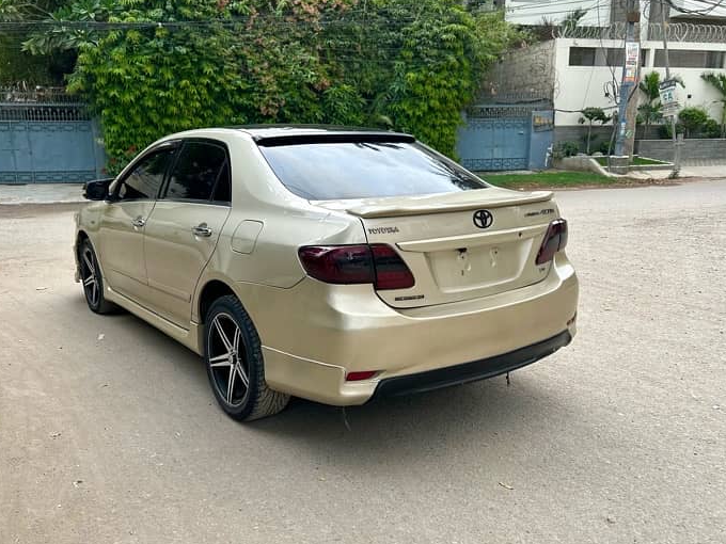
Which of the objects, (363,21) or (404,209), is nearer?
(404,209)

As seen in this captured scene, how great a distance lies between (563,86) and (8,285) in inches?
817

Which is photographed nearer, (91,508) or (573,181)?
(91,508)

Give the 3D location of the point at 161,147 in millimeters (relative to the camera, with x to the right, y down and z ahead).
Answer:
(-1449, -895, 5042)

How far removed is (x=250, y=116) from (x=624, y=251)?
12705 mm

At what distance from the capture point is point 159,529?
9.27 feet

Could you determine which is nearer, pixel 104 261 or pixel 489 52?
pixel 104 261

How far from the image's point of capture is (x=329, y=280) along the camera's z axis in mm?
3167

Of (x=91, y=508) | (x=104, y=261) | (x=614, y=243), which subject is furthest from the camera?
(x=614, y=243)

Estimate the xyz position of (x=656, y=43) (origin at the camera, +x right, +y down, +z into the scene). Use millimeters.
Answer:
(10489, -8195, 25676)

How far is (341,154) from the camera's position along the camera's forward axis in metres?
4.21

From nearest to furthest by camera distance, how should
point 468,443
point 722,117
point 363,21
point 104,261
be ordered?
point 468,443, point 104,261, point 363,21, point 722,117

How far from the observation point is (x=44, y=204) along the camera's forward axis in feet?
54.4

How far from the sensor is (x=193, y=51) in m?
17.8

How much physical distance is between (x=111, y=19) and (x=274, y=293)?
16.0 meters

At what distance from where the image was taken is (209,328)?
4.01m

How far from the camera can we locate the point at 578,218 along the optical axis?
1237 centimetres

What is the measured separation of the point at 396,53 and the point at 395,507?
19.3 meters

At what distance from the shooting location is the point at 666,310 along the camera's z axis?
6142 mm

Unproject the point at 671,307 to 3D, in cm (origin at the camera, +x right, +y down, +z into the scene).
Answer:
(271, 32, 625)

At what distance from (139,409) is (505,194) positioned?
2435 millimetres

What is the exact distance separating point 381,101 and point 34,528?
19.2 meters

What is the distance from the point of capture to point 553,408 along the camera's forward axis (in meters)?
4.06
